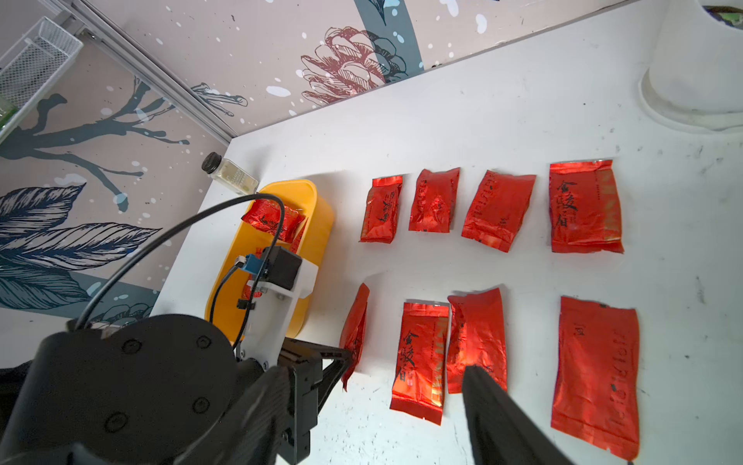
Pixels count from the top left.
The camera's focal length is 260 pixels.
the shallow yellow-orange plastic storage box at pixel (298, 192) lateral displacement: Left 5.2 in
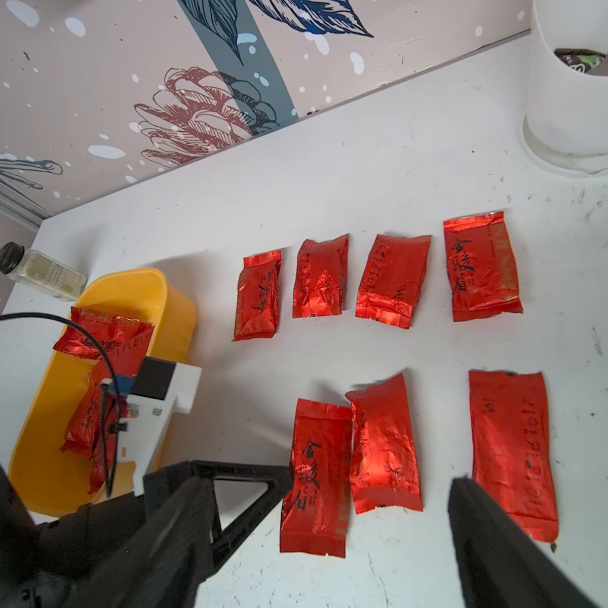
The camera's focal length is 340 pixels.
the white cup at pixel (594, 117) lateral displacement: Right 8.2 in
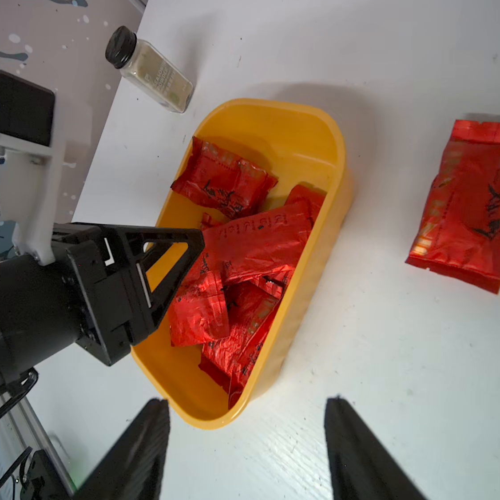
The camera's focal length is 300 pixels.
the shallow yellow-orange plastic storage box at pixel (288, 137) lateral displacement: Right 1.5 in
